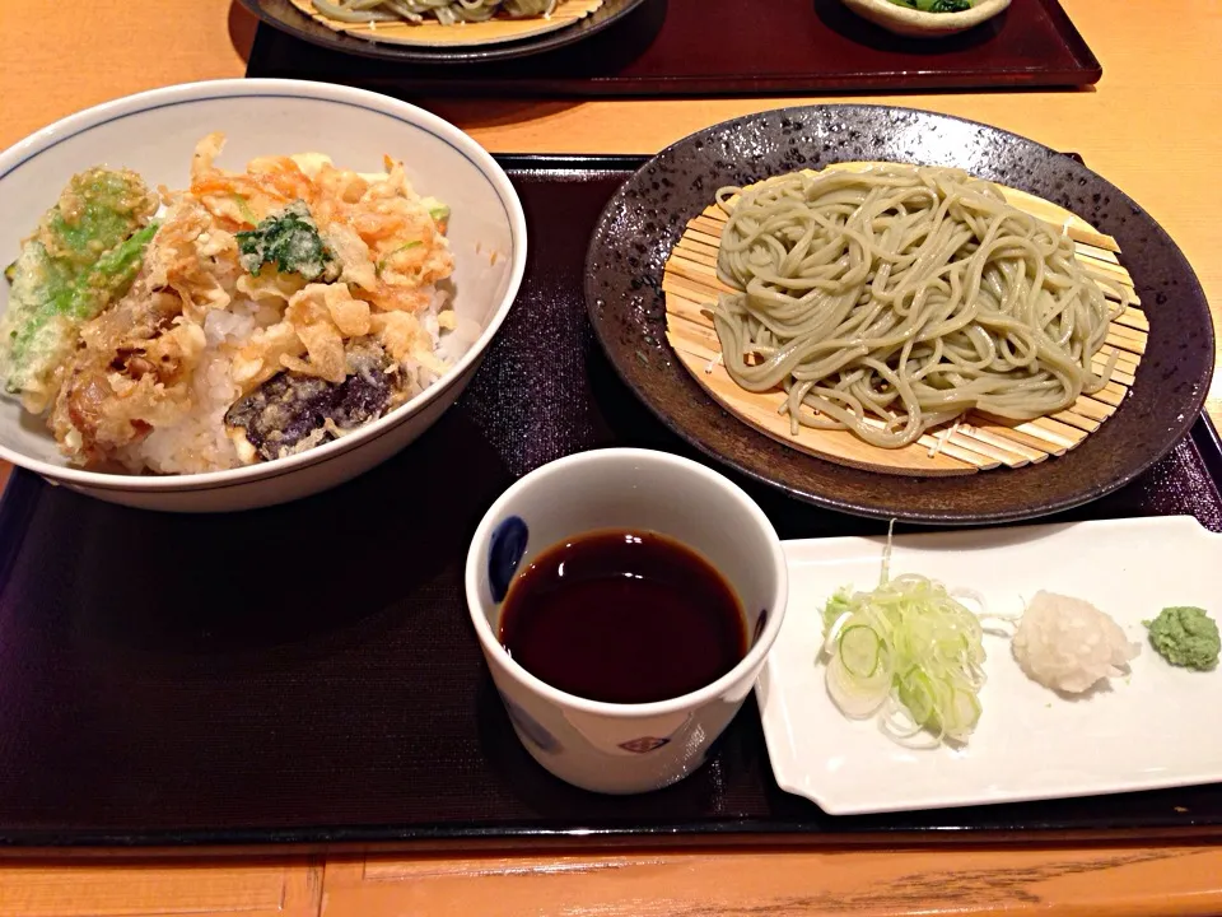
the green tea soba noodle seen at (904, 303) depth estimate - 41.5 cm.
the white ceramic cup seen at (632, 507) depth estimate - 29.3 cm.
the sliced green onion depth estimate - 29.8 cm.
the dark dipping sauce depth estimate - 28.9 cm.
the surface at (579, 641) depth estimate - 28.2 cm.
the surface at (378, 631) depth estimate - 31.9 cm.
